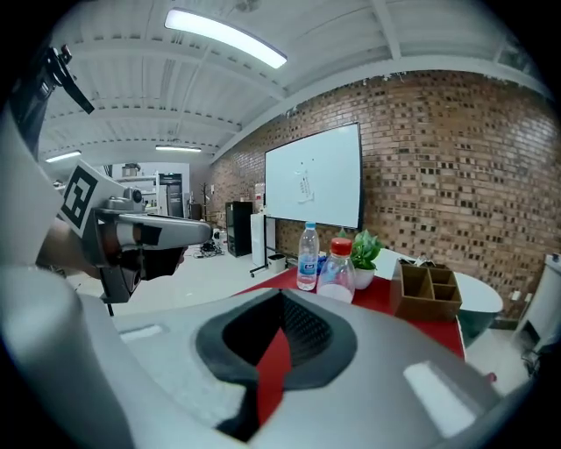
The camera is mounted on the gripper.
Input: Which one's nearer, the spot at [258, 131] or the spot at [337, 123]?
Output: the spot at [337, 123]
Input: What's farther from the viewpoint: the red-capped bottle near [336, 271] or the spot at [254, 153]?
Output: the spot at [254, 153]
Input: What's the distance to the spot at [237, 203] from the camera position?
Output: about 2.47 m
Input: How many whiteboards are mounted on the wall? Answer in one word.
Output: One
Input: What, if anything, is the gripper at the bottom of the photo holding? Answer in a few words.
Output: Nothing, it's empty
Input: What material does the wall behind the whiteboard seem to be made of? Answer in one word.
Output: Brick
